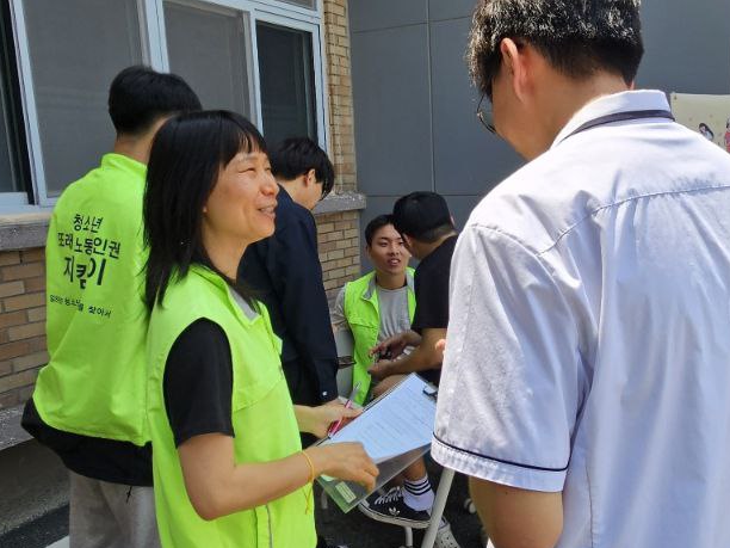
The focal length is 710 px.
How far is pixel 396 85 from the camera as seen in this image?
19.4 ft

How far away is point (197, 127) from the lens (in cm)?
157

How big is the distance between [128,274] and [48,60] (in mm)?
2574

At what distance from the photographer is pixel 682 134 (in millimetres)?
989

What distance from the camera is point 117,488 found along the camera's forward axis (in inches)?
82.9

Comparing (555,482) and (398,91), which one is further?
(398,91)

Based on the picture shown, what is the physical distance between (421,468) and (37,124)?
8.93 feet

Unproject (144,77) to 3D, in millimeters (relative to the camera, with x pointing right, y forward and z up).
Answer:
(-685, 2356, 621)

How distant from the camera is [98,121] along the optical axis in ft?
14.3

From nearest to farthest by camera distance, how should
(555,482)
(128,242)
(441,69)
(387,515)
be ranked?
(555,482), (128,242), (387,515), (441,69)

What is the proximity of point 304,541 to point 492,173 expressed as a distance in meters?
4.22

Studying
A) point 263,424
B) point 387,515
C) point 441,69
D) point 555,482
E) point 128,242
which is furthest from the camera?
point 441,69

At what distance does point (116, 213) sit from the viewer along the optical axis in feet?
6.90

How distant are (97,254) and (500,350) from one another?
154cm

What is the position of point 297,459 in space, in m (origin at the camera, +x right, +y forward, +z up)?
(-0.14, 1.53, -0.40)

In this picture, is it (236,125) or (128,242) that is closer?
(236,125)

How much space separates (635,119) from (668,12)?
4.36 metres

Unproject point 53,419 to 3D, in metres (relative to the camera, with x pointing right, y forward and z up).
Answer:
(-0.89, 2.14, -0.42)

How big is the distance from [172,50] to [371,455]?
12.5ft

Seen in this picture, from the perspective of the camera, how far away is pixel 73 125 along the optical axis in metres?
4.23

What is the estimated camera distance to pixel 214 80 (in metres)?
5.16

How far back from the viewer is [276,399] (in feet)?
5.21

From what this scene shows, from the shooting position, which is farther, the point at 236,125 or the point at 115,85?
the point at 115,85
